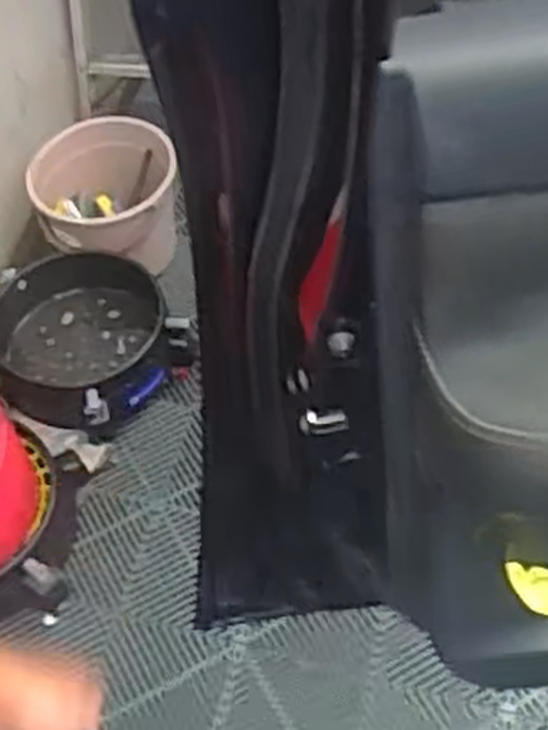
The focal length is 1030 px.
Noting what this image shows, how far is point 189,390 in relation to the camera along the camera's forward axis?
72.43 inches

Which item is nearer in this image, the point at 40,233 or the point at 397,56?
the point at 397,56

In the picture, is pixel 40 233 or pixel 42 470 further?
pixel 40 233

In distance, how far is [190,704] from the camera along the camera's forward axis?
1541mm

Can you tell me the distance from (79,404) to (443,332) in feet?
3.77

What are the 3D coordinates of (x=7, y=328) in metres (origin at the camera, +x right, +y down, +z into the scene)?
(-0.481, -0.066, 1.831)

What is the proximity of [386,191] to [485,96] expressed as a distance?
2.48 inches

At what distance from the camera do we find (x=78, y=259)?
6.074 ft

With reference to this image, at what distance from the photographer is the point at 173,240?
6.113 feet

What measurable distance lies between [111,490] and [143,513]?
0.215 ft

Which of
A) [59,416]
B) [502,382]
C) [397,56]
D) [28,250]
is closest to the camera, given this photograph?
[397,56]

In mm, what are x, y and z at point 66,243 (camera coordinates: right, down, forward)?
(-377, -221, 1847)

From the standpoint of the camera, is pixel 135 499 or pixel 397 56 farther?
pixel 135 499

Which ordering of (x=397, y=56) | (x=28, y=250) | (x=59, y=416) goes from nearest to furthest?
(x=397, y=56) → (x=59, y=416) → (x=28, y=250)

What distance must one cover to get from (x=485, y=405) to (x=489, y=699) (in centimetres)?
103.9

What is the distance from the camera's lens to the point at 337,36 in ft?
1.63

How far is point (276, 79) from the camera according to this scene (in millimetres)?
532

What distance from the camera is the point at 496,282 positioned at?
0.56 m

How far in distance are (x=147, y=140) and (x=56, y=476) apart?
0.67 meters

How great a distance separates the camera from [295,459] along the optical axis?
0.74 m

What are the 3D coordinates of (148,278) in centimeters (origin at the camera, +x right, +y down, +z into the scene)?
(-22.5, -15.6, 183.4)

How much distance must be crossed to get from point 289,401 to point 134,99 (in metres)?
1.53

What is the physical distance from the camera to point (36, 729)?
666mm
